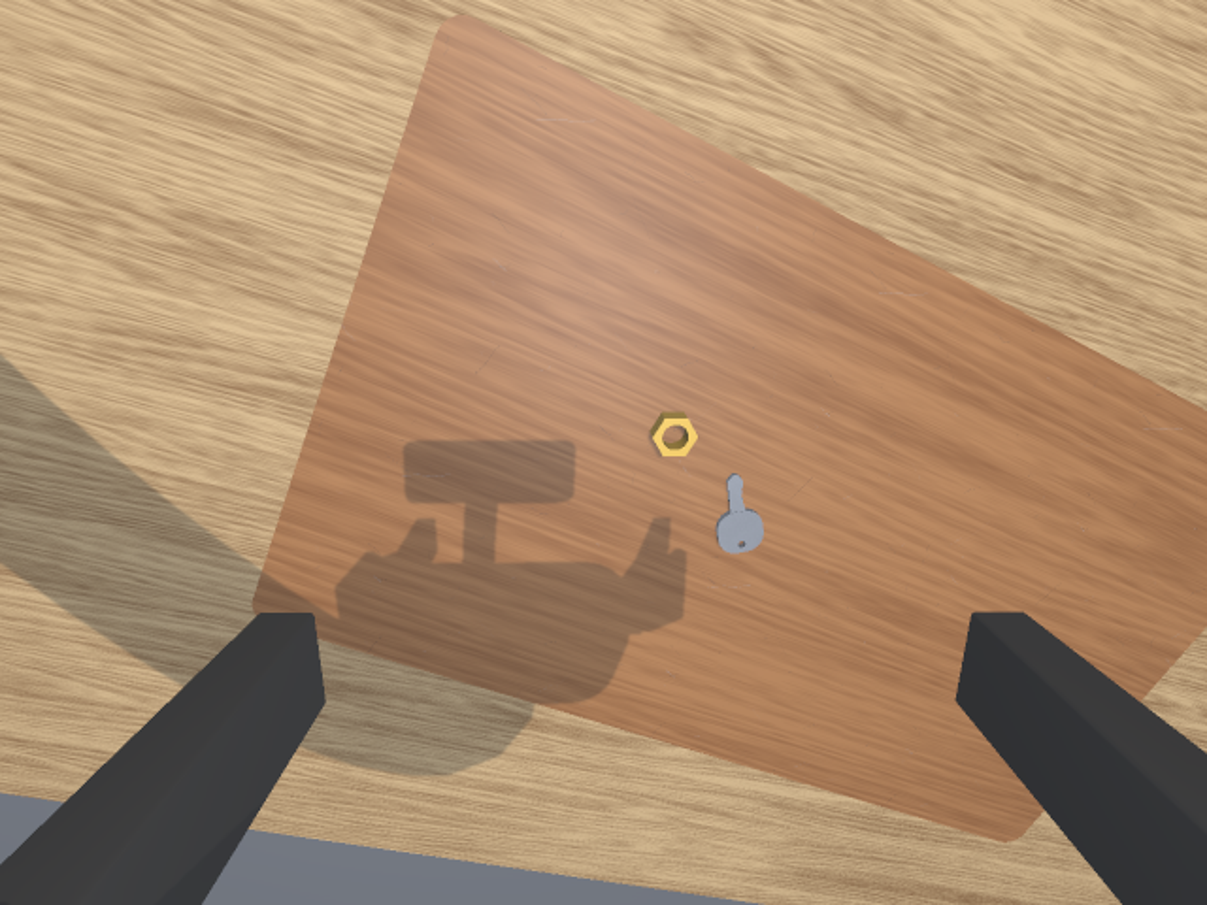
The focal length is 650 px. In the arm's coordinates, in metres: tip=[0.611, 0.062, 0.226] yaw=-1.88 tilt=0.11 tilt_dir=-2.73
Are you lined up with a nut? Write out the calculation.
Nut: pixel (677, 445)
Going straight down, the gripper lands at: (577, 354)
Offset right in the image ≈ 0.049 m
Offset up in the image ≈ -0.044 m
Image right, in the arm's axes = (cos(yaw), sin(yaw)) = (cos(-1.88), sin(-1.88)) = (-0.304, -0.953)
Image up, in the arm's axes = (-sin(yaw), cos(yaw)) = (0.953, -0.304)
Move = offset right × image right + offset up × image up = 0.049 × (-0.304, -0.953) + (-0.044) × (0.953, -0.304) = (-0.057, -0.033) m
New position = tip + move = (0.611, 0.062) + (-0.057, -0.033) = (0.554, 0.029) m
Distance to move = √((-0.057)² + (-0.033)²) = 0.066 m
Lined up (within 0.02 m)? 0.066 ≥ 0.02, so no
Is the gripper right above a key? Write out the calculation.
Key: pixel (738, 521)
Going straight down, the gripper lands at: (577, 354)
Offset right in the image ≈ 0.083 m
Offset up in the image ≈ -0.089 m
Image right, in the arm's axes = (cos(yaw), sin(yaw)) = (cos(-1.88), sin(-1.88)) = (-0.304, -0.953)
Image up, in the arm's axes = (-sin(yaw), cos(yaw)) = (0.953, -0.304)
Move = offset right × image right + offset up × image up = 0.083 × (-0.304, -0.953) + (-0.089) × (0.953, -0.304) = (-0.110, -0.052) m
New position = tip + move = (0.611, 0.062) + (-0.110, -0.052) = (0.501, 0.010) m
Distance to move = √((-0.110)² + (-0.052)²) = 0.122 m
Lined up (within 0.02 m)? 0.122 ≥ 0.02, so no
